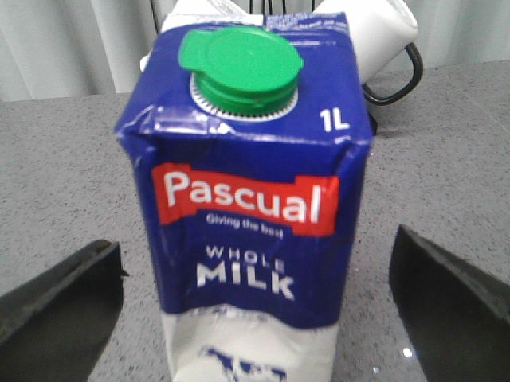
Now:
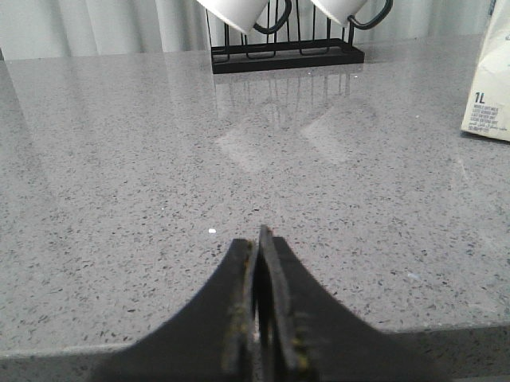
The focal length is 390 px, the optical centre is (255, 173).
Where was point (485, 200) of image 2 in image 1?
out of view
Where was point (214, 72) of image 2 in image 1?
hidden
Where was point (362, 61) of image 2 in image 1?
[374, 133]
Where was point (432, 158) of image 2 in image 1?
out of view
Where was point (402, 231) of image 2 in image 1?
out of view
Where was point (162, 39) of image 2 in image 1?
[113, 77]
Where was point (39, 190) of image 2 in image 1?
out of view
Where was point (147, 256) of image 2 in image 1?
out of view
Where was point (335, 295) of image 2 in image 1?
out of view
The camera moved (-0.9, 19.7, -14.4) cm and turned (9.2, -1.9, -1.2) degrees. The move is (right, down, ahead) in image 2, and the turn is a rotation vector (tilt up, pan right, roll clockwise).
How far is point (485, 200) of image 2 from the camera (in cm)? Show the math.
In image 1: out of view, so can't triangulate
Depth by eye ≈ 25.2 cm
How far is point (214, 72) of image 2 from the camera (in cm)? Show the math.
In image 1: hidden, so can't triangulate
Depth by eye ≈ 57.0 cm
